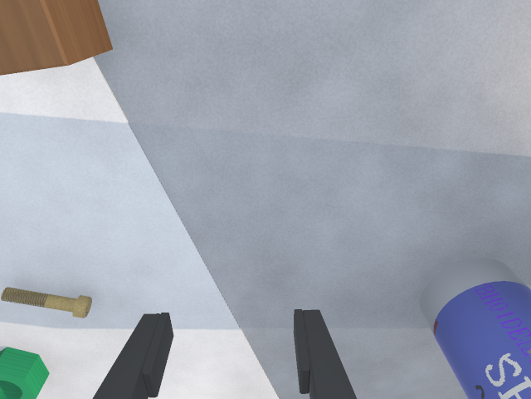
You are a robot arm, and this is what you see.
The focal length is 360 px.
The lateral and vertical move bringing the gripper in line with the nut at pixel (21, 374) is 11 cm to the left and 7 cm down.
To line the gripper up with the bolt at pixel (49, 301), it needs to move 8 cm to the left.
Point (211, 244) is located 5 cm from the end effector's fingertips.
Compared with the jaws, point (521, 17) is off to the right.
